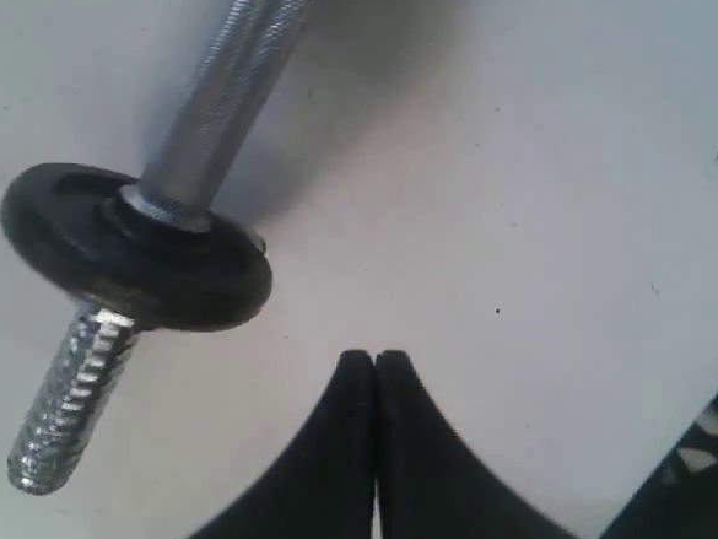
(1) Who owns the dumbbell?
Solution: Can't tell from the photo.
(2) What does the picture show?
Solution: A metal dumbbell bar with a black disc on it lies on a pale, speckled surface, with dark gripper fingers at the bottom edge.
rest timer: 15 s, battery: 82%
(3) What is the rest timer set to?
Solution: 15 s
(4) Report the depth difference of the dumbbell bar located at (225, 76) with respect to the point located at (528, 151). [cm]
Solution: -6.4 cm
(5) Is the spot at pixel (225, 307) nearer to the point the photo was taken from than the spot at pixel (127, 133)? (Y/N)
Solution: Y
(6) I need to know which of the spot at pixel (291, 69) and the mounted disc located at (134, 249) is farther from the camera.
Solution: the spot at pixel (291, 69)
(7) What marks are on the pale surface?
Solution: It has a few small dark specks scattered over it.
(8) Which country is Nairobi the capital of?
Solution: Kenya
